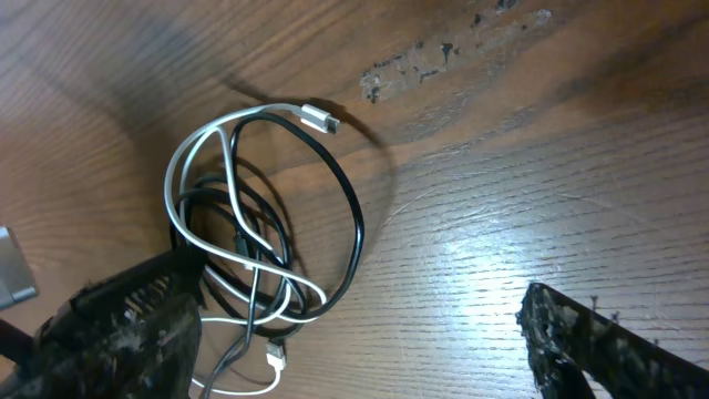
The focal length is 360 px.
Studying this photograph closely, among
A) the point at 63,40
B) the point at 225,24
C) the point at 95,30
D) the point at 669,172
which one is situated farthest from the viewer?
the point at 63,40

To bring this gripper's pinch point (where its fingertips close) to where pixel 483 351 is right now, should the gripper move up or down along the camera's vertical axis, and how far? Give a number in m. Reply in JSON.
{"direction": "down", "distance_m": 0.047}

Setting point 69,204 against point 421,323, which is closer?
point 421,323

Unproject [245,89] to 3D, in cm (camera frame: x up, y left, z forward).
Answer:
(6.3, 6.2, 20.9)

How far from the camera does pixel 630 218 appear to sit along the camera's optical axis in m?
0.138

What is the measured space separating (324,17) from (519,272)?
151 mm

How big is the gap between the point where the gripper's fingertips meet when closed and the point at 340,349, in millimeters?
166

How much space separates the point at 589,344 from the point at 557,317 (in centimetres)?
1.1

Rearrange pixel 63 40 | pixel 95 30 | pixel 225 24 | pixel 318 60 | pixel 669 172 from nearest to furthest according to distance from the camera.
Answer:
pixel 669 172 → pixel 318 60 → pixel 225 24 → pixel 95 30 → pixel 63 40

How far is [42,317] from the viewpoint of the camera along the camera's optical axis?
0.557m

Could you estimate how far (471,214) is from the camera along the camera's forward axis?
0.553ft

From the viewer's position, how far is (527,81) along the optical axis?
0.458 ft

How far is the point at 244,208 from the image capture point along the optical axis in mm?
240

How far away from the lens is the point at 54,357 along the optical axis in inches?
7.33

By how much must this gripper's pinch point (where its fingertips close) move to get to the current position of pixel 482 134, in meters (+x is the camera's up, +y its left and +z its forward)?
(0.062, -0.057, 0.059)

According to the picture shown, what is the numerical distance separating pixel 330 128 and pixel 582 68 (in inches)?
4.39

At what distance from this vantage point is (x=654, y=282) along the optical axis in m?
0.141

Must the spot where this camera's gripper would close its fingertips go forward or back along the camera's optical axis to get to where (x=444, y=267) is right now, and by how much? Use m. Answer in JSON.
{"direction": "forward", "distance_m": 0.090}

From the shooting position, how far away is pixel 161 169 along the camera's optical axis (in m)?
0.276

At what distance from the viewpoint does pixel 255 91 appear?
206 millimetres

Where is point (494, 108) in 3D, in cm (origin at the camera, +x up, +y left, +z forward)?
(3.7, -5.9, 14.8)

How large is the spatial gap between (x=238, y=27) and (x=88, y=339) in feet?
0.642

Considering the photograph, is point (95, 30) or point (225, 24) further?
point (95, 30)

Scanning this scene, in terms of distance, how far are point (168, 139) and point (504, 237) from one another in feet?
0.759

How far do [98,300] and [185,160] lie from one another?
0.340ft

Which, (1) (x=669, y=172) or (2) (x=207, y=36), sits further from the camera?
(2) (x=207, y=36)

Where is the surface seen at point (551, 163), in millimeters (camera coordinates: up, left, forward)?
(14, -81, 145)
